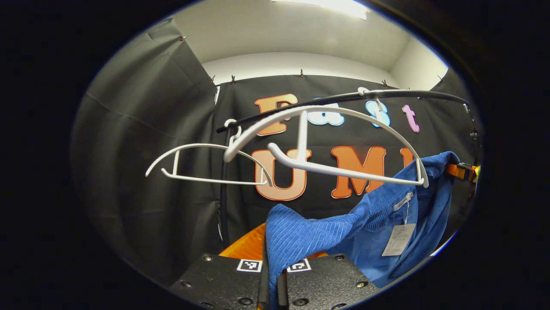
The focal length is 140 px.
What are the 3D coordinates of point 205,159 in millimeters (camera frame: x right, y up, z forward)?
(-410, -18, 741)

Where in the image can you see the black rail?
(386,94)

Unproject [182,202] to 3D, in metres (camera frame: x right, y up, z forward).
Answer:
(-0.419, -0.234, 0.493)

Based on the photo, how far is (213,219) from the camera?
2.254ft

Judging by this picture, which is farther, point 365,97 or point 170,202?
point 170,202

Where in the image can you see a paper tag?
(398, 240)

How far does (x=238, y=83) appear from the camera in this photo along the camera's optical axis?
0.90m

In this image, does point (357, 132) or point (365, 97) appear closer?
point (365, 97)

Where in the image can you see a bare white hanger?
(326, 142)

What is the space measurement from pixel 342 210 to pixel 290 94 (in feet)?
2.77

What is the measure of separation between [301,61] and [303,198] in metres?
1.79

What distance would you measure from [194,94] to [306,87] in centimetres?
71.7

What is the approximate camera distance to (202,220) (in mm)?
590

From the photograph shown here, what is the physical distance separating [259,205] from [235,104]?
744mm

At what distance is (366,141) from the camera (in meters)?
0.67

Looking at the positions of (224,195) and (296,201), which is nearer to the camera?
(224,195)

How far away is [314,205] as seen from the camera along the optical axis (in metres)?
0.67

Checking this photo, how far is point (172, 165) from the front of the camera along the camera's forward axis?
0.47 meters

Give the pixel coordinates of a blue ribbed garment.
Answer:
[378,215]

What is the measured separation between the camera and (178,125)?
52.6 centimetres

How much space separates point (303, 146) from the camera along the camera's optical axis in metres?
0.13
